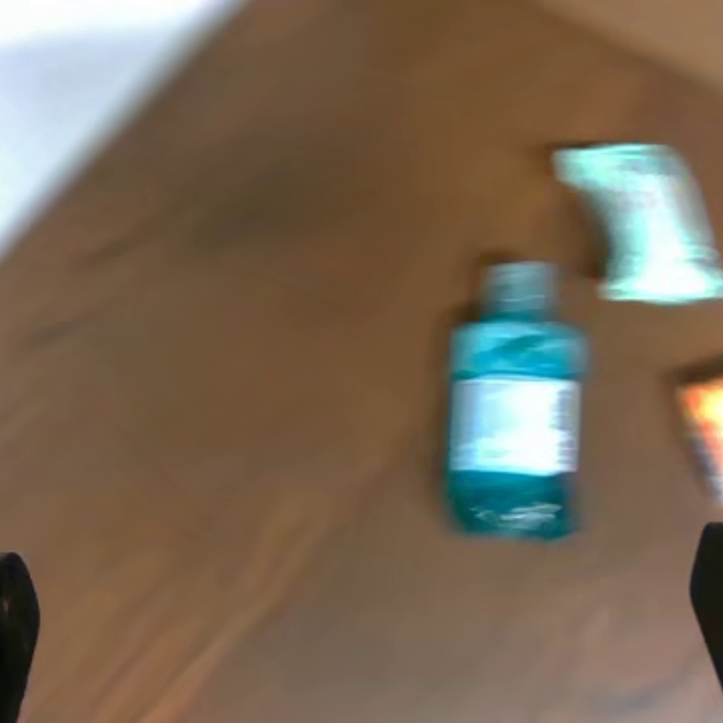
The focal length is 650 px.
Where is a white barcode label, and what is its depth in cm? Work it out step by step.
Pixel: (515, 410)
Edge pixels: (513, 472), (516, 377)
Apparent size = sqrt((516 - 513)^2 + (472 - 377)^2) = 95 px
Actual size ≈ 6.0 cm
Distance = focal length * actual size / apparent size = 650 * 6.0 / 95 = 41.1 cm
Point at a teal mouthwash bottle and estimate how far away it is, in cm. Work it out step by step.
Pixel: (519, 354)
Edge pixels: (512, 534), (522, 263)
Apparent size = sqrt((522 - 512)^2 + (534 - 263)^2) = 271 px
Actual size ≈ 18.9 cm
Distance = focal length * actual size / apparent size = 650 * 18.9 / 271 = 45.3 cm
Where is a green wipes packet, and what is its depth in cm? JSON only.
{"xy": [629, 177], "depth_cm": 45.9}
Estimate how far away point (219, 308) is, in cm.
49.6
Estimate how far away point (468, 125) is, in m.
0.507
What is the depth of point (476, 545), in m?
0.422
